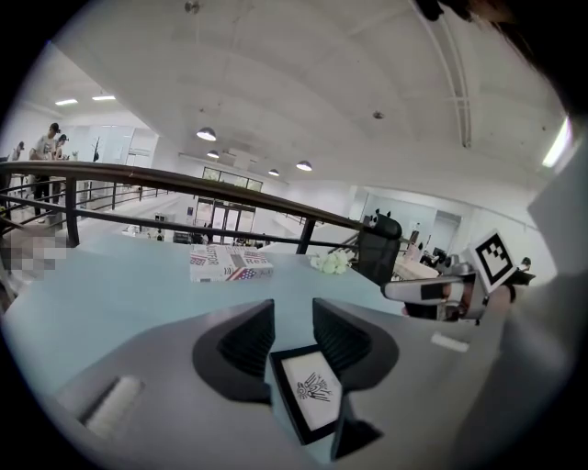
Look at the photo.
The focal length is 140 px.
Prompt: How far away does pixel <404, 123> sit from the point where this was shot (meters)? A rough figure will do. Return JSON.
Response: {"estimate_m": 2.02}

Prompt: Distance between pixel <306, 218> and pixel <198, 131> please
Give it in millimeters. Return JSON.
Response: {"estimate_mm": 3543}

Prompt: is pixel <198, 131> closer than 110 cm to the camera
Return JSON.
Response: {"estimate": false}

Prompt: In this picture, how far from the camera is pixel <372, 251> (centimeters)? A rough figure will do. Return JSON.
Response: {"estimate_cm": 100}

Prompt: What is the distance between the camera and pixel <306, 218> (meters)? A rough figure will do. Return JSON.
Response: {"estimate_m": 0.84}

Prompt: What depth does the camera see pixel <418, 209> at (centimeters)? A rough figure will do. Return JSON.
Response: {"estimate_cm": 349}

